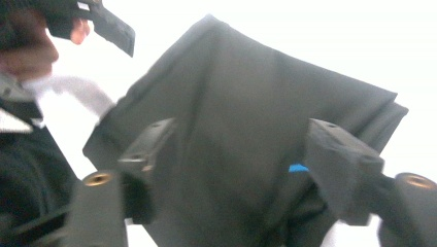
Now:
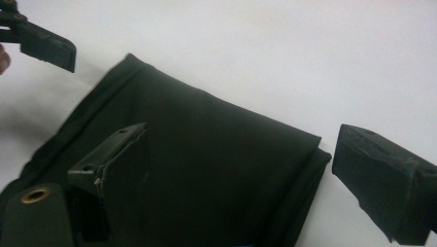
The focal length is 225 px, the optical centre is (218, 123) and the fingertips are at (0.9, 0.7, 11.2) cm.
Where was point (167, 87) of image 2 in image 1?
[241, 47]
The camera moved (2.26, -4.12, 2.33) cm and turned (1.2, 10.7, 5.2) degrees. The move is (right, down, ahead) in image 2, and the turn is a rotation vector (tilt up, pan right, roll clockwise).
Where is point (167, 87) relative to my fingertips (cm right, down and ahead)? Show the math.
In image 1: (241, 47)
Lens distortion: small
With the camera's turn undone = (241, 47) rotated by (-1.2, -10.7, -5.2) degrees = (192, 52)
Disparity in y = 52 - 87 = -35 px
Pixels from centre = 52 - 123 = -71 px
Depth = (focal length · move down - pixels from centre · move ahead) / disparity = (225 · (-4.12) - (-71) · 2.33) / (-35) = (-927 - (-165.43)) / (-35) = -761.57 / (-35) = 21.8 cm
Right of the camera = (x - centre x) · depth / focal length = (167 - 218) · 21.8 / 225 = -4.9 cm
Down from the camera = (y - centre y) · depth / focal length = (87 - 123) · 21.8 / 225 = -3.5 cm
Offset = (right, down, depth) - fingertips = (-4.9, -3.5, 21.8) - (0.9, 0.7, 11.2) = (-5.8, -4.2, 10.6) cm
Between the fingers? no
